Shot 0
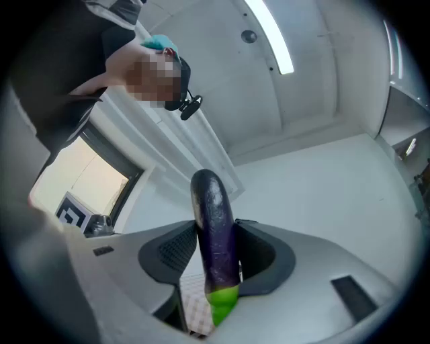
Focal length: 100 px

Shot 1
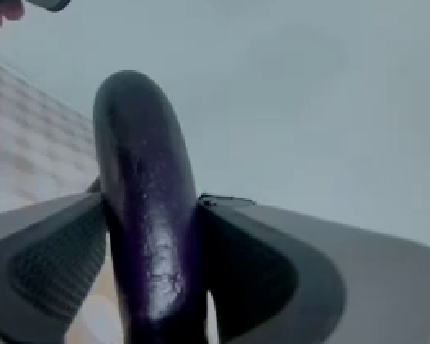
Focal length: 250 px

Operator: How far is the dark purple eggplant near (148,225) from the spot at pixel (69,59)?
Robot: 75 centimetres
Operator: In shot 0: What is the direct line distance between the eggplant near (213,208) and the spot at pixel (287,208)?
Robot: 129 centimetres
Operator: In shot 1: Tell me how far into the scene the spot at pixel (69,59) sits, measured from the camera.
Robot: 62 centimetres
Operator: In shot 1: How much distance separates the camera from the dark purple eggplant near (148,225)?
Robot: 10 centimetres
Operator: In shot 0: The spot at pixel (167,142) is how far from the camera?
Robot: 96 centimetres
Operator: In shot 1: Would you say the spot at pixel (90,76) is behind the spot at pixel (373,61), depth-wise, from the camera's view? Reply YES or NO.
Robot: YES
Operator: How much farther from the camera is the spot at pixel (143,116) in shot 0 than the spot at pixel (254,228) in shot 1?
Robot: 64 centimetres
